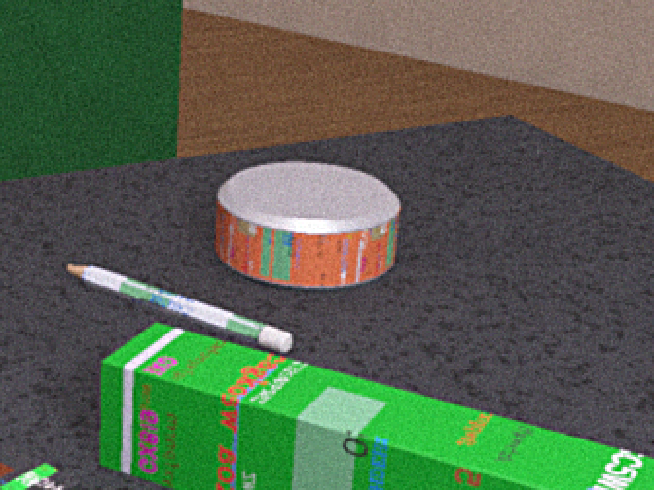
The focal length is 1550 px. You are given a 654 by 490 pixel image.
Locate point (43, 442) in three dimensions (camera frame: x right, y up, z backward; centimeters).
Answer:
(-10.5, -7.3, -56.6)

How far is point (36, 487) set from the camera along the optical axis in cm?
46.1

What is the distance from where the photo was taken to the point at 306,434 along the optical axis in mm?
510

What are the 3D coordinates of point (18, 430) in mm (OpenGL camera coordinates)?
(-115, -70, -572)

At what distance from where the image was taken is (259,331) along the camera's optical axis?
651 millimetres

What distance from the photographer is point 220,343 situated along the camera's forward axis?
55.6 cm

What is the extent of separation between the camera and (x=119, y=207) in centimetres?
79.2

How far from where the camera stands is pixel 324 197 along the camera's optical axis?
2.378ft

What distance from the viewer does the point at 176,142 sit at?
2.847m

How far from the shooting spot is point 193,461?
534 millimetres

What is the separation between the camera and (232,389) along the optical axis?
1.717 ft
